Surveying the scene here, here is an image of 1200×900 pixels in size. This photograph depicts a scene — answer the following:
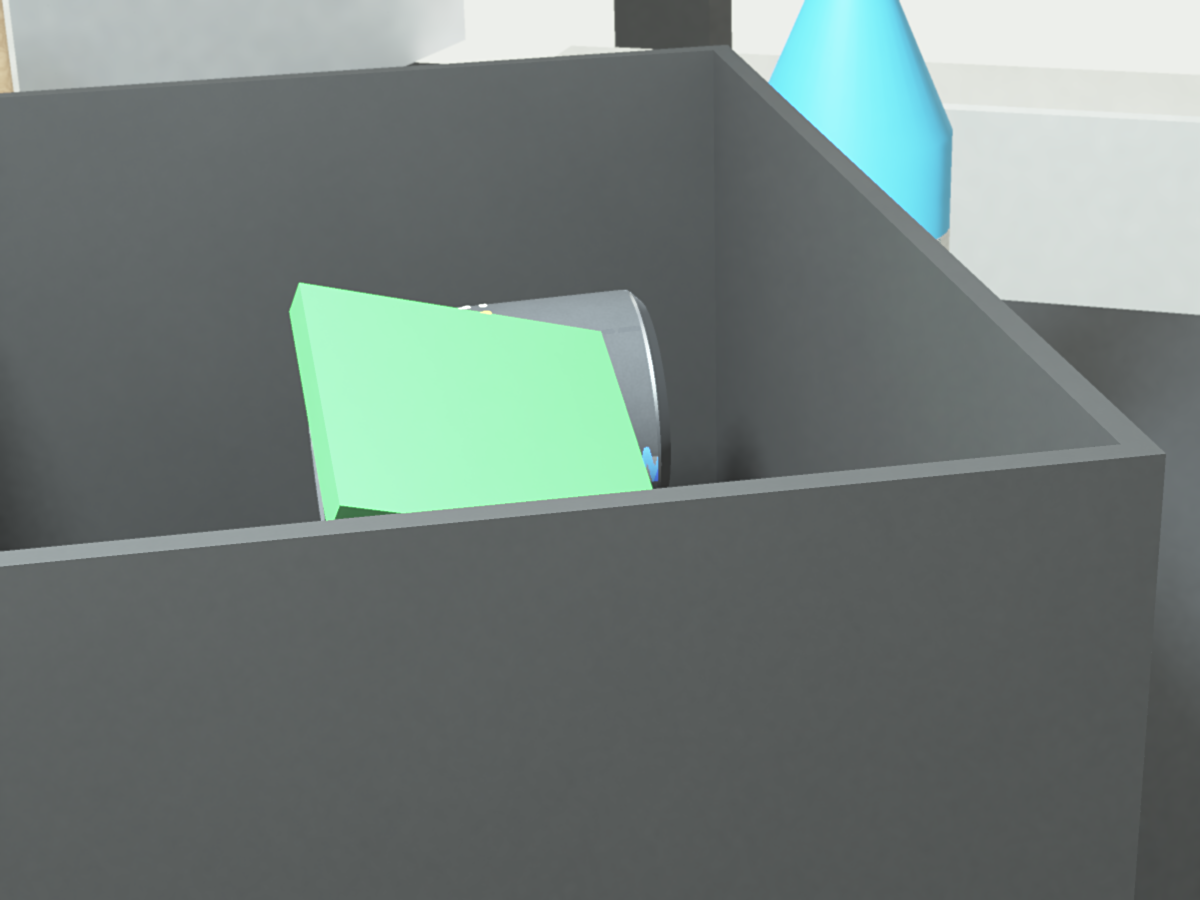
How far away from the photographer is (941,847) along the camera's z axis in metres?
0.507

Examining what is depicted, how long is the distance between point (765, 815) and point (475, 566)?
8.8 centimetres

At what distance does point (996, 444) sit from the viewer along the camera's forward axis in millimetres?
565

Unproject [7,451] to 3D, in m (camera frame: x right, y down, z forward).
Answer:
(-0.216, 0.001, 0.847)

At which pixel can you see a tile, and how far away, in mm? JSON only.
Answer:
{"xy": [455, 407], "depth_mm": 605}

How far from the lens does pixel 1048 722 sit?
19.68 inches

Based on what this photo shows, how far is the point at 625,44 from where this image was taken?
3.095 metres

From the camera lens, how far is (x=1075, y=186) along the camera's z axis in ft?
6.673

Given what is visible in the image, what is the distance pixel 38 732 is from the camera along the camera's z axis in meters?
0.458

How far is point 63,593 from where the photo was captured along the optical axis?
448mm

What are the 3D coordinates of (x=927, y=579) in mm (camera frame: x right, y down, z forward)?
(68, 27, 481)

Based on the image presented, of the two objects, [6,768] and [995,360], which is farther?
[995,360]

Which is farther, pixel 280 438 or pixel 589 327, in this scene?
pixel 280 438

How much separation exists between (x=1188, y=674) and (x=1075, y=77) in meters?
1.358

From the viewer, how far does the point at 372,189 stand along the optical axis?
32.85 inches

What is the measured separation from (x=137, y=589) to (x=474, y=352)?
192mm

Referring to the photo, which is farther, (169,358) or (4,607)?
(169,358)

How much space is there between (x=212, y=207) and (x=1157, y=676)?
383mm
